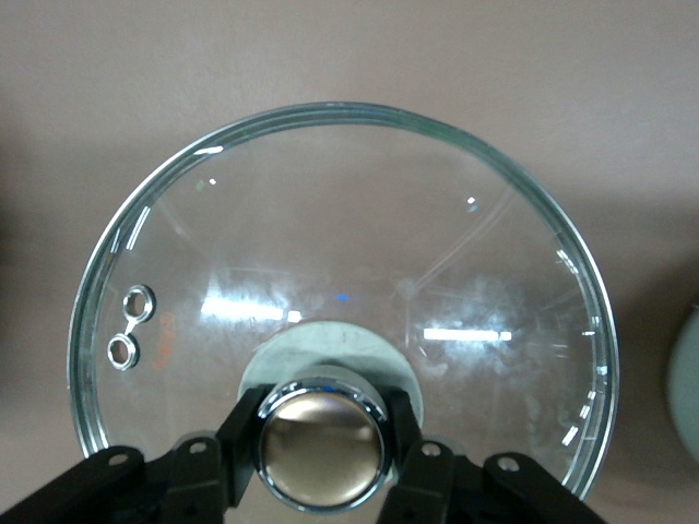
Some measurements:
what depth is the spot at pixel [659, 432] at
(in centimetres) Reply in plain English.
Answer:
About 40 cm.
what's the real distance the spot at pixel [659, 432] to the spot at pixel [141, 435]
(in centimetres) Reply in plain English.
Answer:
I get 45 cm.
What's the distance to the spot at pixel [141, 435] from the camera position? (in centimetres) Reply in plain English.
Answer:
It's about 21 cm away.
Tell me how far into the scene the spot at pixel [120, 47] sits, measured from the camera. (in centimetres) Reply in plain English.
Answer:
35 cm or so.
